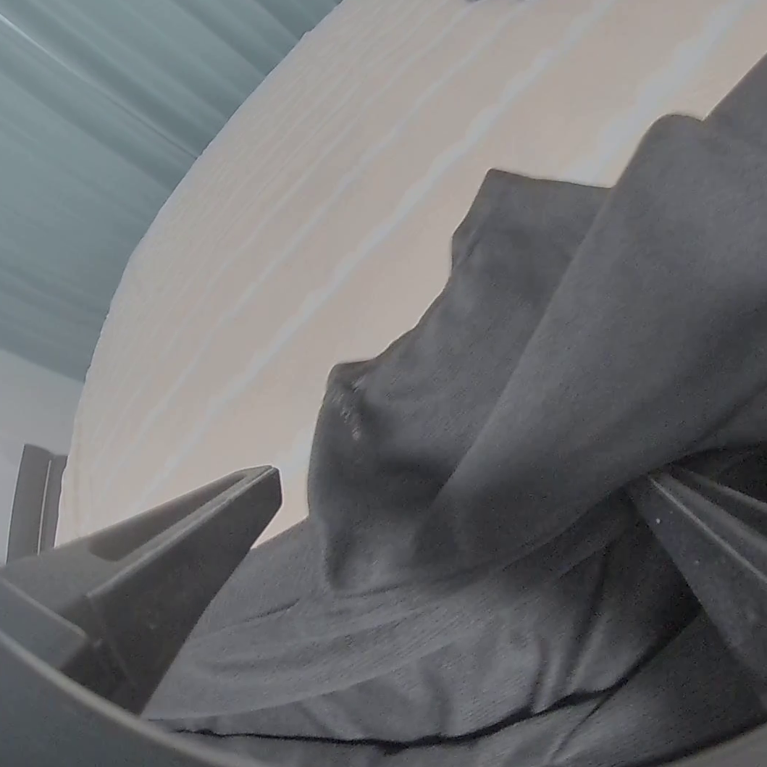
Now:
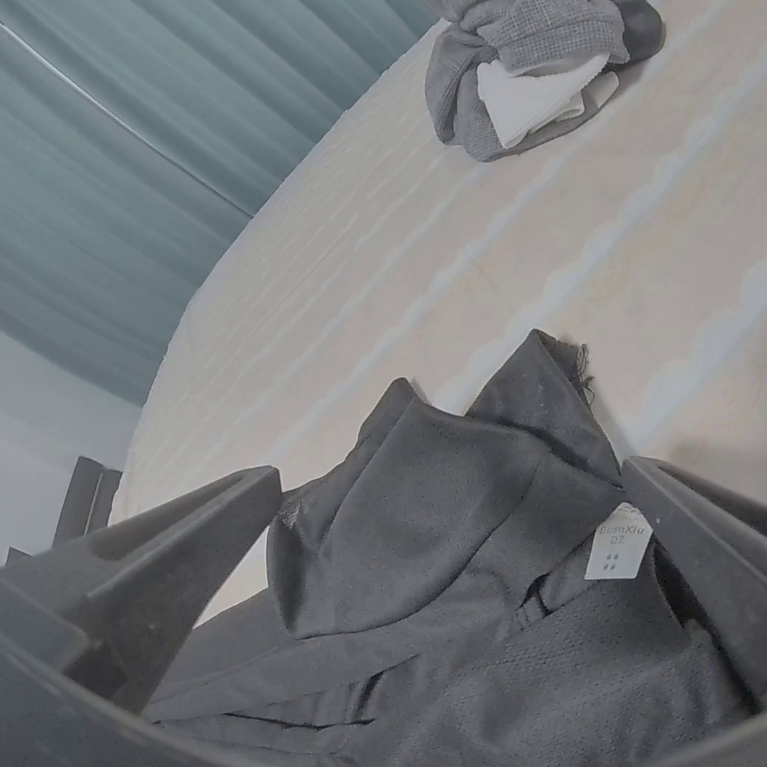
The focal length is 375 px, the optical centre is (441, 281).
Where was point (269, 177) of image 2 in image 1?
[217, 115]
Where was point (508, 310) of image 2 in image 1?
[632, 81]
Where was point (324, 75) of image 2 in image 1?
[281, 6]
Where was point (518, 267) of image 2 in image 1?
[625, 50]
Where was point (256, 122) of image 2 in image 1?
[207, 56]
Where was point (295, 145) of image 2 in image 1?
[246, 81]
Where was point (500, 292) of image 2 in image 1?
[612, 71]
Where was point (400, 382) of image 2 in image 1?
[498, 173]
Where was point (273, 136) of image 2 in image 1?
[224, 74]
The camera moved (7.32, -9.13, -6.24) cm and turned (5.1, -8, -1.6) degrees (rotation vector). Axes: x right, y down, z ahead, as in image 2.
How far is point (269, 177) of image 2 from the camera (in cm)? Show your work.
Same point in image 1: (217, 115)
Lens distortion: too large to triangulate
Depth ≈ 143.4 cm
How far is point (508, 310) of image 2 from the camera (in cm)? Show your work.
Same point in image 1: (632, 81)
Lens distortion: too large to triangulate
Depth ≈ 20.4 cm
